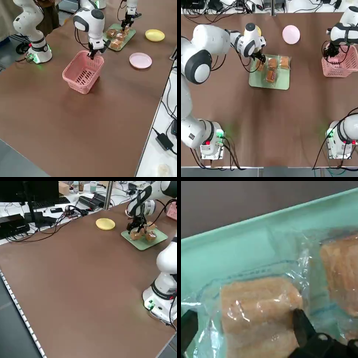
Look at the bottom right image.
Quick one: in the hand's frame, is the pack at x=259, y=301 up or down from the tool line, and how far? [millimetres] Roughly is fine. up 17
For alignment with the pack at x=259, y=301, is a rightward move of the end effector required? Yes.
